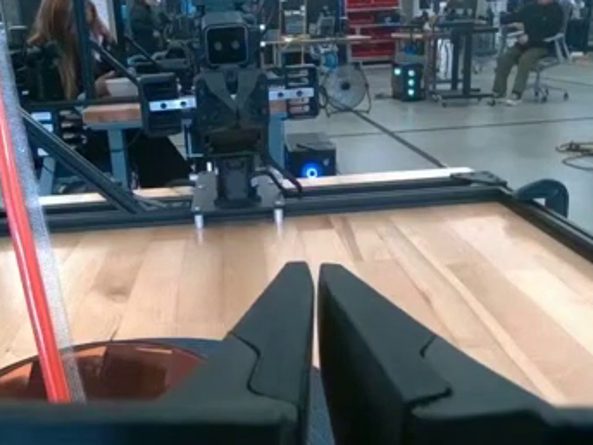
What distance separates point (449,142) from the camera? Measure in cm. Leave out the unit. 342.1
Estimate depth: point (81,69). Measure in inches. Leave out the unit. 68.7
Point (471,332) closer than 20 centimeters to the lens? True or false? False
